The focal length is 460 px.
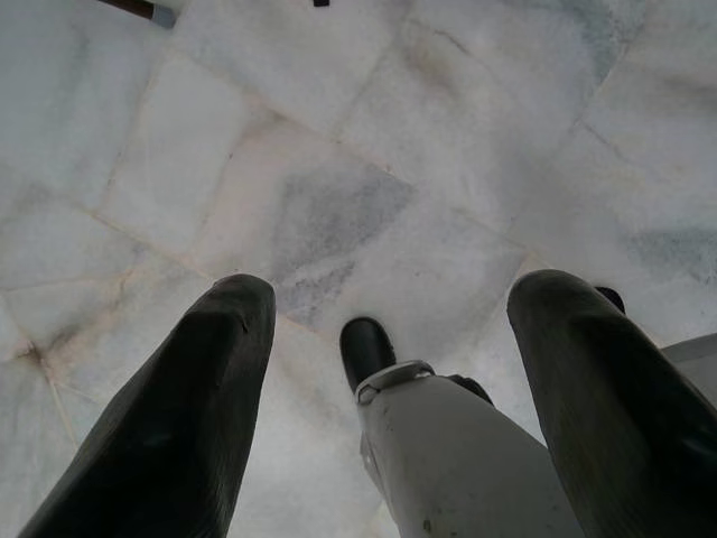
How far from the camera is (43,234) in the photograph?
646 mm

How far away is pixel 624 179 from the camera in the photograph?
0.636 m

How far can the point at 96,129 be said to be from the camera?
0.640m

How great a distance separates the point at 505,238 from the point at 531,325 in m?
0.575

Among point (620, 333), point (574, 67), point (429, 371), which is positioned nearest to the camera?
point (620, 333)

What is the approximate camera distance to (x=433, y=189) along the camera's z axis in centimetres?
63.7

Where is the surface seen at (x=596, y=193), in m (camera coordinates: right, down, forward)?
(0.332, -0.103, 0.637)

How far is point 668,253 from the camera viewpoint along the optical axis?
638 millimetres

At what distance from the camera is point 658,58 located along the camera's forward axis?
63.1 cm

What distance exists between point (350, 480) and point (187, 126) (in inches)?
21.80

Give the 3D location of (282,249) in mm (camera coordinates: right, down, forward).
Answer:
(-110, -24, 638)

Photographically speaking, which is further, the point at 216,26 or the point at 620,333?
the point at 216,26

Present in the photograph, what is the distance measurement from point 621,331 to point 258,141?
2.042 ft

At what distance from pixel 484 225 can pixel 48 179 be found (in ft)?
2.046

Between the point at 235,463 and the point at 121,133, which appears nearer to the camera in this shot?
the point at 235,463

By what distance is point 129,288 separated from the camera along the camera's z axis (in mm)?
643

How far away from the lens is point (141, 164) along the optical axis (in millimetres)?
639

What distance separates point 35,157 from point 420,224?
55.8 centimetres

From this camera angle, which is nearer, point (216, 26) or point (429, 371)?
point (429, 371)

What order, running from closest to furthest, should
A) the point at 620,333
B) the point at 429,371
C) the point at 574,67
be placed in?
the point at 620,333, the point at 429,371, the point at 574,67

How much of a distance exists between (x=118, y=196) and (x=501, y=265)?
1.810ft

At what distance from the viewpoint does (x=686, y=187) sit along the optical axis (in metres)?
0.635

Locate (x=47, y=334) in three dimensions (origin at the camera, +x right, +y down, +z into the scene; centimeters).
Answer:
(-45.3, 9.9, 65.0)
